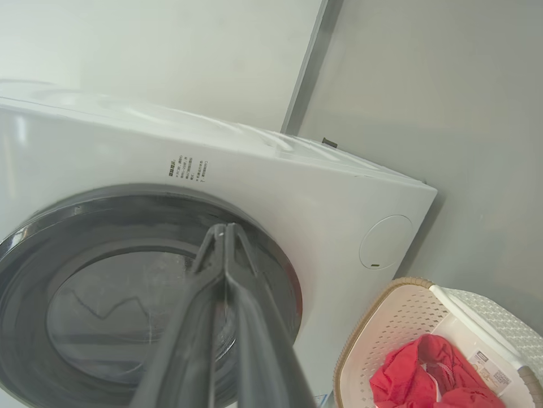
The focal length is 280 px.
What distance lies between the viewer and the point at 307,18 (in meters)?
0.853

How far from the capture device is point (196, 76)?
0.792 meters

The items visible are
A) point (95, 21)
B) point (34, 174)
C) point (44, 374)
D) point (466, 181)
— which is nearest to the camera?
point (34, 174)

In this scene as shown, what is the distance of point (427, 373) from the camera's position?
0.436 metres

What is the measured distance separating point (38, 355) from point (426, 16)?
947 millimetres

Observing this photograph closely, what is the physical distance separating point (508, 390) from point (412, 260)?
23.6 cm

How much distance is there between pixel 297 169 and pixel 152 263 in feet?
0.813

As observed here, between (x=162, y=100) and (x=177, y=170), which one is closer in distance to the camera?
(x=177, y=170)

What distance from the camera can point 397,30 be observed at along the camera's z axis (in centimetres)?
70.3

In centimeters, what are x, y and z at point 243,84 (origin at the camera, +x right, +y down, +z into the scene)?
(-8.5, -35.2, 84.6)

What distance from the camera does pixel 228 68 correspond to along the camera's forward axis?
2.679 feet

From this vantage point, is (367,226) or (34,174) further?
(367,226)

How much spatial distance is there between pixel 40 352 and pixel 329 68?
104.8cm

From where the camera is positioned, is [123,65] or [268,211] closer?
[268,211]

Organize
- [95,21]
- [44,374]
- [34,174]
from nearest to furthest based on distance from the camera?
[34,174] → [44,374] → [95,21]

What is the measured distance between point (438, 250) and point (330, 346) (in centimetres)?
28.2

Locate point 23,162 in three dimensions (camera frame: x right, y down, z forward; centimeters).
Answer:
(-28.6, -5.0, 28.9)

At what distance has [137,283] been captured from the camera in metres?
0.384

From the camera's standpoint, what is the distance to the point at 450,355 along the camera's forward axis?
1.460 ft

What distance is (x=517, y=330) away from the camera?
0.335 meters

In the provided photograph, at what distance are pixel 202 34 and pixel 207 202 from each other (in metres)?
0.620

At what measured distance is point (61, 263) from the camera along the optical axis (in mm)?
330

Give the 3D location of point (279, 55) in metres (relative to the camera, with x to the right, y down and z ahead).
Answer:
(0.022, -0.436, 0.857)
